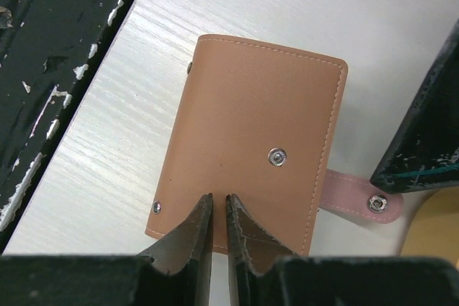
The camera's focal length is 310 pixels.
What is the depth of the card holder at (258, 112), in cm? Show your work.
True size ≈ 7.5 cm
Edge pixels: (172, 132), (326, 165)
Apparent size = √((326 − 172)² + (165 − 132)²) = 157 px
Distance = focal length × true size ÷ apparent size = 310 × 7.5 ÷ 157 = 14.8 cm
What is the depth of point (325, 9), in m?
0.174
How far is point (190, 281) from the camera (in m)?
0.071
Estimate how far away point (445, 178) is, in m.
0.132
